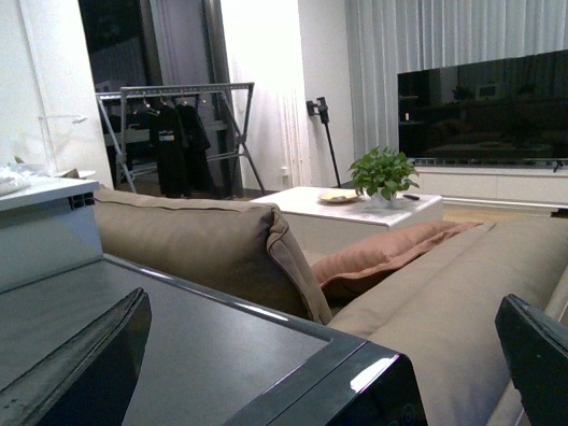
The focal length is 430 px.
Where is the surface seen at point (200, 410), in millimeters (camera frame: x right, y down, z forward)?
(-62, 146, 312)

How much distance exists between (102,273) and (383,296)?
512mm

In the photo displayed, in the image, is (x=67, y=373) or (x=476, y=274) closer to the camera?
(x=67, y=373)

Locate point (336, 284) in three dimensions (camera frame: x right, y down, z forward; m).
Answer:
(0.136, 0.187, 1.117)

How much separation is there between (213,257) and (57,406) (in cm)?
73.1

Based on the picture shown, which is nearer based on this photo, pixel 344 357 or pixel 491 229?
pixel 344 357

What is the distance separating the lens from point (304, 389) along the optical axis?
1.037 feet

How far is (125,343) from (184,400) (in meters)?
0.272

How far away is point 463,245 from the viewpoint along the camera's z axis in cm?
103.7

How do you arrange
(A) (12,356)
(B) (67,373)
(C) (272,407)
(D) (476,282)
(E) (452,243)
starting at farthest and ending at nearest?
(E) (452,243) > (D) (476,282) > (A) (12,356) > (C) (272,407) > (B) (67,373)

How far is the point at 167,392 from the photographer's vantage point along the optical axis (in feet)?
1.115

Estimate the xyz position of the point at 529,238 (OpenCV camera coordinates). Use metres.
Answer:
(0.578, 0.060, 1.008)

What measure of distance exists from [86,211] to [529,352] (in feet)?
2.424

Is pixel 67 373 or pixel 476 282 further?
pixel 476 282

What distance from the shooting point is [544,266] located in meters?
0.920

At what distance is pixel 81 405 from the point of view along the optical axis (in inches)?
2.81

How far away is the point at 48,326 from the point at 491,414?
21.93 inches

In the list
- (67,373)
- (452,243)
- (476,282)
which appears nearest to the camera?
(67,373)

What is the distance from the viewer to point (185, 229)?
0.853 meters

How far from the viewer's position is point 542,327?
0.278 feet

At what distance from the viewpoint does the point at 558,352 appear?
79 millimetres

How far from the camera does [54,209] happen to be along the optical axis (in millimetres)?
675

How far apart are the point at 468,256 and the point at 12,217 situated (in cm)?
84.3
